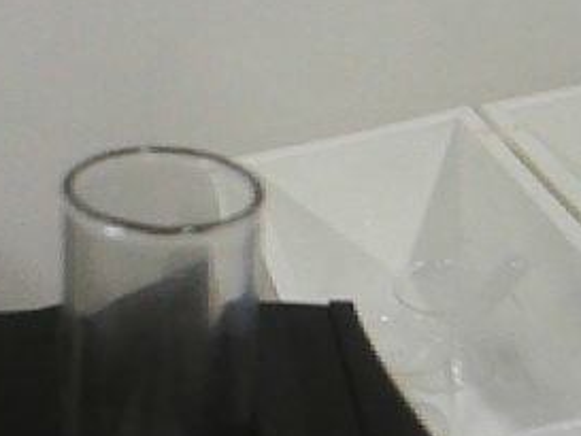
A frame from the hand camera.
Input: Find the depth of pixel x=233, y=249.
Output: 0.095 m
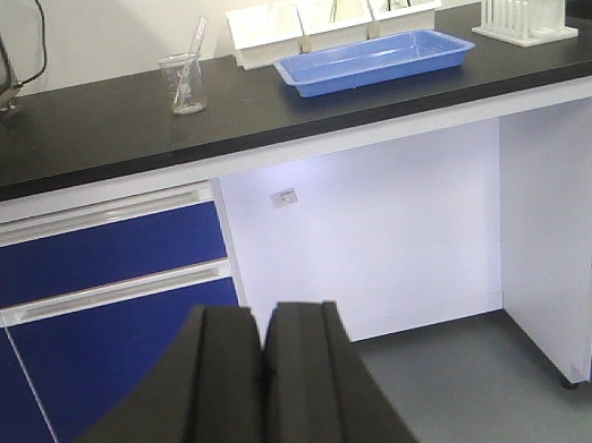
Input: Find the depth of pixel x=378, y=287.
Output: 1.438 m
